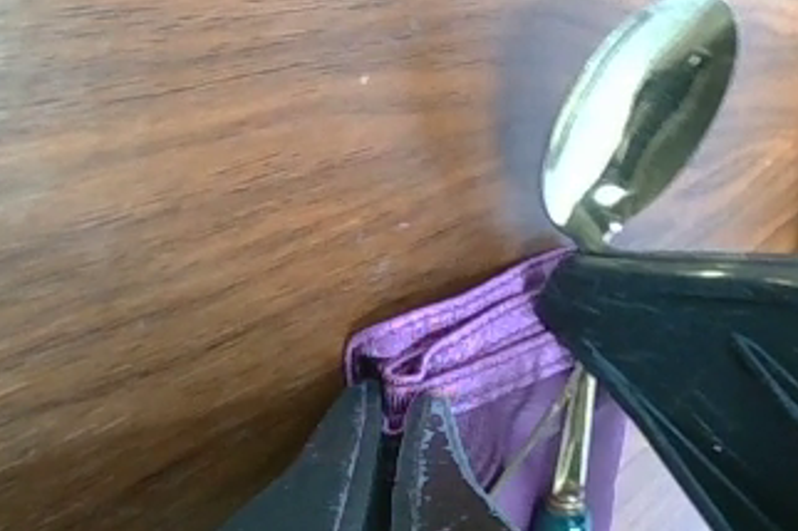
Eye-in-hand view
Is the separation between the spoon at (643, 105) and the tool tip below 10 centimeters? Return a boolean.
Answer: true
